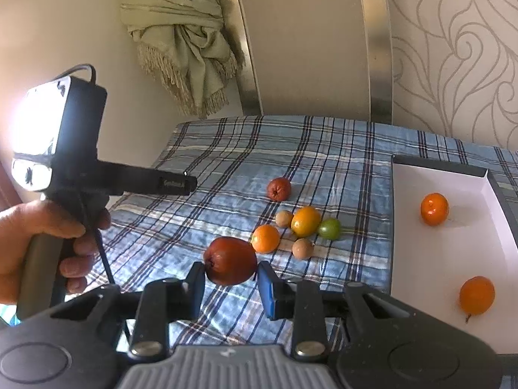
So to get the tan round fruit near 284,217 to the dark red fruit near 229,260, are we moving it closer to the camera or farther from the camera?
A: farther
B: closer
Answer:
B
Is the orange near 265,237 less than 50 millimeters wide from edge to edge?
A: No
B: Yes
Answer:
B
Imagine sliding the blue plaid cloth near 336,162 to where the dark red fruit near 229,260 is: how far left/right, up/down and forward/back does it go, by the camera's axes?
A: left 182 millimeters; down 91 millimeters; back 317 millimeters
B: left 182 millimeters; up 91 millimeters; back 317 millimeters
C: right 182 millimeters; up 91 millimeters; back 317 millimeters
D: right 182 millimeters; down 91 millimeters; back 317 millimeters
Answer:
A
